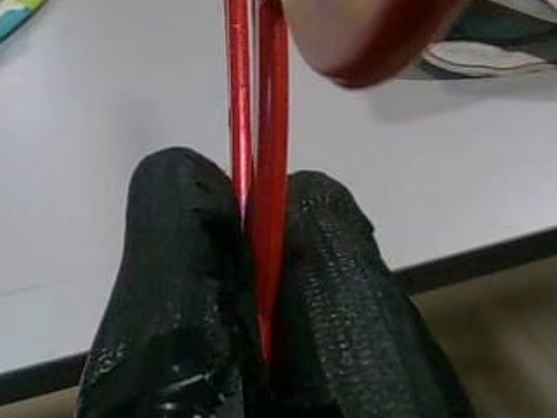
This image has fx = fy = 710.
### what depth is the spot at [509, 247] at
Depth: 281 millimeters.

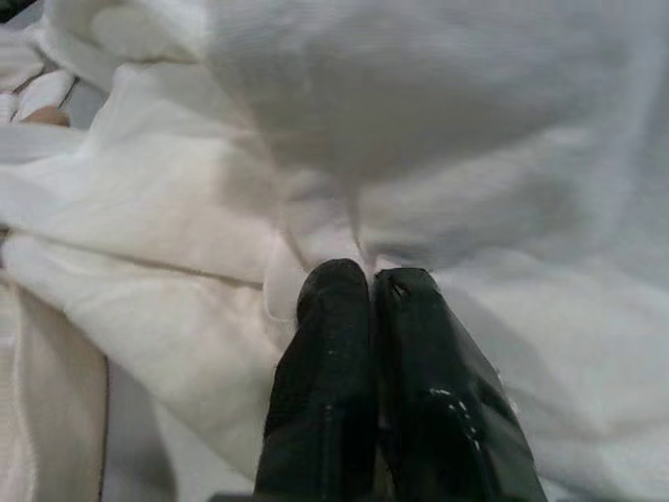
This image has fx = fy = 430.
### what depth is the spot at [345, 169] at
Depth: 94 millimeters.

